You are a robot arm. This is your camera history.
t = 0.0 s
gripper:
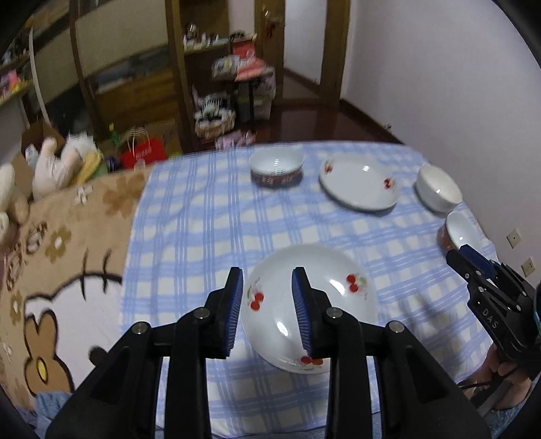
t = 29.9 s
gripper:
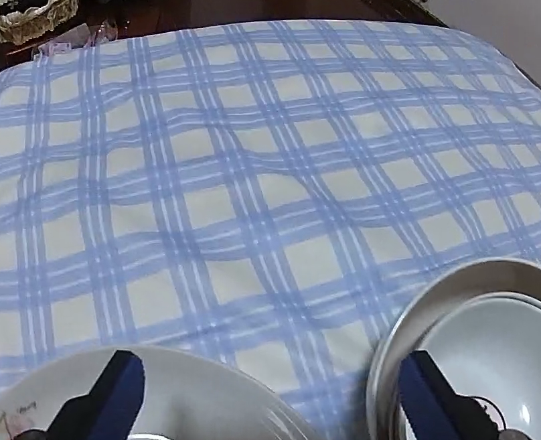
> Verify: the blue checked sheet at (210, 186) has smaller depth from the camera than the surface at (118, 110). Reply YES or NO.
YES.
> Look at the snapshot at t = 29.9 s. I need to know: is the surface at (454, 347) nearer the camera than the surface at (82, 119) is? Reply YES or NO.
YES.
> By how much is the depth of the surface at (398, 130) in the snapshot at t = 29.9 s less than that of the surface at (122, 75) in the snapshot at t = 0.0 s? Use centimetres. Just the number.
54.6
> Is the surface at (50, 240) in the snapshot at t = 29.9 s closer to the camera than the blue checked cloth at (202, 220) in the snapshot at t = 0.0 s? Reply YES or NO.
YES.
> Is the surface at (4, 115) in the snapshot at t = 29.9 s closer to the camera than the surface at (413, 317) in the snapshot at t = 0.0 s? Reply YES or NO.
NO.
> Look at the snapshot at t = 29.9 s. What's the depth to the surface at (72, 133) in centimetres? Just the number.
29.9
